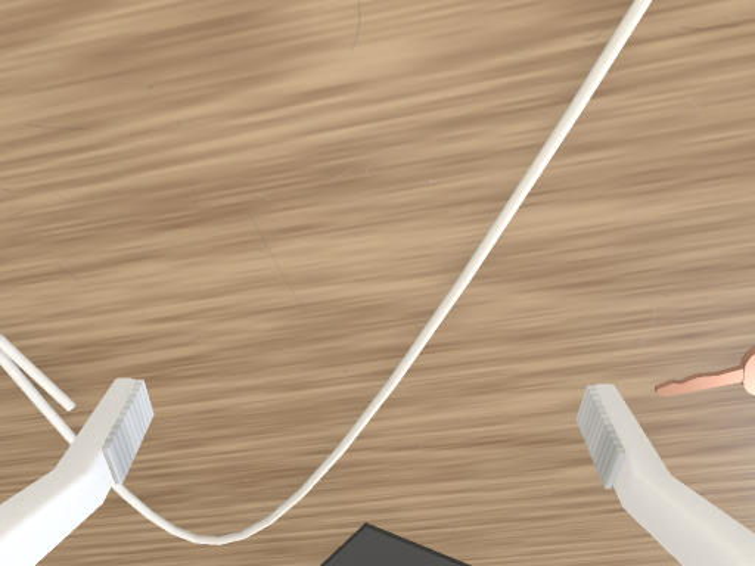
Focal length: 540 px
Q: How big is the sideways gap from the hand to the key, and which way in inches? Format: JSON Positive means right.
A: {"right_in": 5.0}
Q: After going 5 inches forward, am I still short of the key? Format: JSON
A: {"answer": false}
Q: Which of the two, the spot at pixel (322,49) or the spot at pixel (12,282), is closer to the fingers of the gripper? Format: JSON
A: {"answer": "spot at pixel (322,49)"}
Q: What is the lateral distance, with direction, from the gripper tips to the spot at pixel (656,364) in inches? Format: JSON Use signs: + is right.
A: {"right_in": 4.2}
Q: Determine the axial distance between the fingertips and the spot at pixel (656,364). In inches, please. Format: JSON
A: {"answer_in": 2.3}
